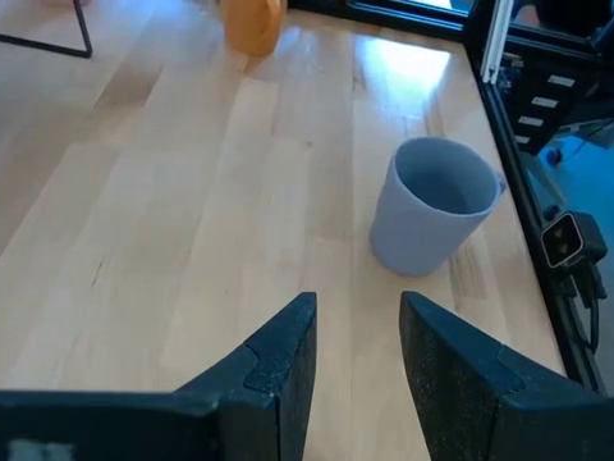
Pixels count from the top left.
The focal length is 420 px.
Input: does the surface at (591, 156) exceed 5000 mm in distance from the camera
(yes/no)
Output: No
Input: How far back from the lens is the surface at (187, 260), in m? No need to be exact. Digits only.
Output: 0.35
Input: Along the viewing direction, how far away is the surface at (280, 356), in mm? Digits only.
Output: 69
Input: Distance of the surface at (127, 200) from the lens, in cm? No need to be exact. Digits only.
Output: 38
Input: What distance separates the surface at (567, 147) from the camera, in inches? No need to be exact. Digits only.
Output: 84
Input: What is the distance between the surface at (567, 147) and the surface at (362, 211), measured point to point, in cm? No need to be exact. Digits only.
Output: 220
